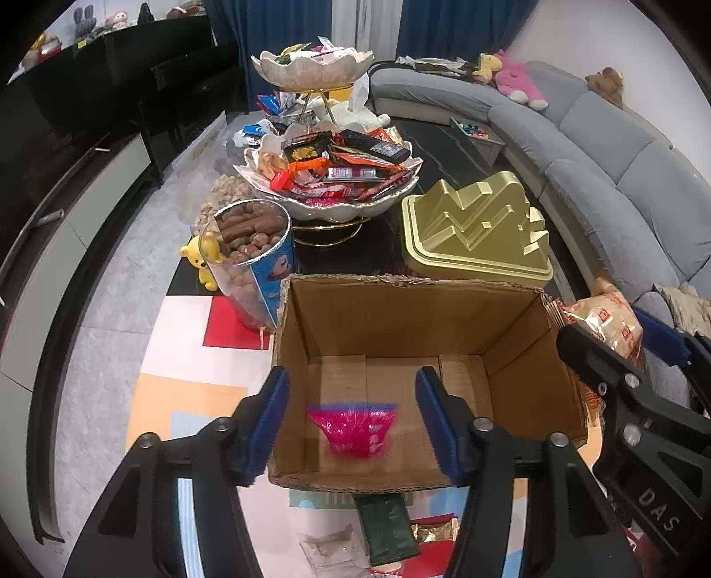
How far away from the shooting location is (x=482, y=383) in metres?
0.305

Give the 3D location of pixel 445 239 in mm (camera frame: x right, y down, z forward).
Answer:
(99, -68, 275)

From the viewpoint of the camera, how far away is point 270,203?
27.1cm

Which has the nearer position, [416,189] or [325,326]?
[325,326]

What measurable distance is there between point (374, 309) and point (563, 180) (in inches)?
44.08

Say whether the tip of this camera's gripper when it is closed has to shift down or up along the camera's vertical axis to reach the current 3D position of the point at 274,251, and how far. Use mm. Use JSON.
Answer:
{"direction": "up", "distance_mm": 81}

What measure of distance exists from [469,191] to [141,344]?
1019 mm

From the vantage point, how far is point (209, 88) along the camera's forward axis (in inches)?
45.02

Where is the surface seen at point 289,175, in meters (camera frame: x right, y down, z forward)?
(-0.087, -0.175, 0.340)

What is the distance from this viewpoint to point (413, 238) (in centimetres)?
29.6

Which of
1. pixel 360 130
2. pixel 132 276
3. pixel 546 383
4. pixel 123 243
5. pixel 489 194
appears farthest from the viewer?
pixel 123 243

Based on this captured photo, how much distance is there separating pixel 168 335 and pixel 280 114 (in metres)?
0.611

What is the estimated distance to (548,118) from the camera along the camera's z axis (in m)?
1.268

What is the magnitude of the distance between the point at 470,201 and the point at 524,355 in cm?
17.3

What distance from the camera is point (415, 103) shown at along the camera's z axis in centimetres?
132.7

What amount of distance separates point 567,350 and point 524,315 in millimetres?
156

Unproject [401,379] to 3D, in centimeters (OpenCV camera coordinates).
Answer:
(5.7, 8.9, 30.6)

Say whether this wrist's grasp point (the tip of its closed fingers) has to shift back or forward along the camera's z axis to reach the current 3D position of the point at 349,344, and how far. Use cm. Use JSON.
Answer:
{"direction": "forward", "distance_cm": 16.1}

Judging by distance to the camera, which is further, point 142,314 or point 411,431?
point 142,314

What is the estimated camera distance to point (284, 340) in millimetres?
184

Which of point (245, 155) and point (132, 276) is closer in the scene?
point (245, 155)

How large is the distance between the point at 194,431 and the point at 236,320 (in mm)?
161

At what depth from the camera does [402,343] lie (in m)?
0.289

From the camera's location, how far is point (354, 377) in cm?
30.5

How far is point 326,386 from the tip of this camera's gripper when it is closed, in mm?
181

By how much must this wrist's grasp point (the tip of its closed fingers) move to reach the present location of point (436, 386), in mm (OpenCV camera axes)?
(30, -5, -41)

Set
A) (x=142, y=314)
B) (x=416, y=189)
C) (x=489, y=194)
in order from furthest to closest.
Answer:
(x=142, y=314), (x=416, y=189), (x=489, y=194)
